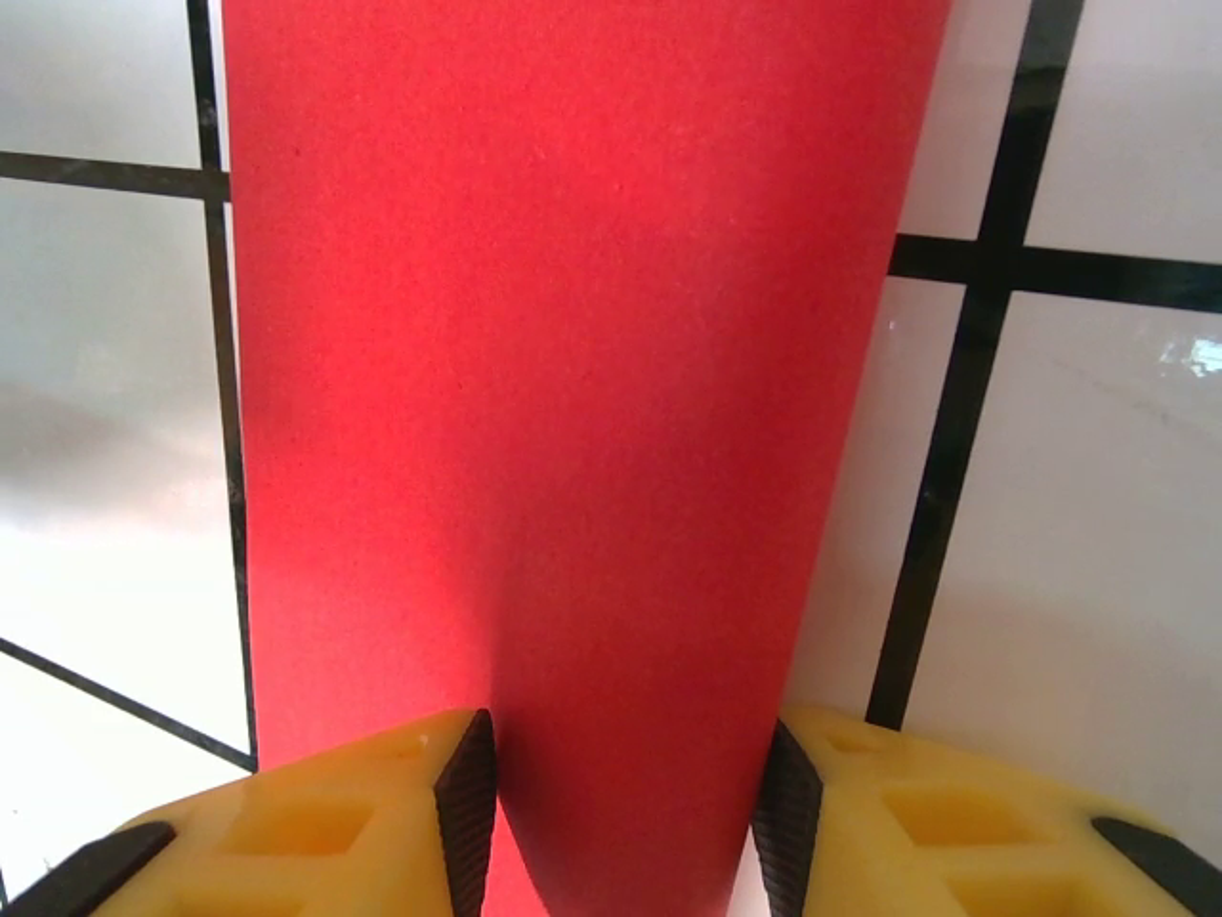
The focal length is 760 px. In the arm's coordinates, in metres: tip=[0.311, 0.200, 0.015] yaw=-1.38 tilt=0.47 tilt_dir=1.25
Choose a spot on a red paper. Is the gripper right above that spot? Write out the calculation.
Red paper: pixel (573, 383)
Going straight down, the gripper lands at: (627, 745)
Error right in the picture ≈ -0.003 m
Error up in the picture ≈ 0.045 m
Picture right, in the arm's axes = (cos(yaw), sin(yaw)) = (cos(-1.38), sin(-1.38)) = (0.190, -0.982)
Picture up, in the arm's axes = (-sin(yaw), cos(yaw)) = (0.982, 0.190)
Move = error right × picture right + error up × picture up = -0.003 × (0.190, -0.982) + 0.045 × (0.982, 0.190) = (0.044, 0.011) m
New position = tip + move = (0.311, 0.200) + (0.044, 0.011) = (0.355, 0.211) m
Length of the move = √(0.044² + 0.011²) = 0.045 m
Lined up (within 0.02 m)? 0.045 ≥ 0.02, so no
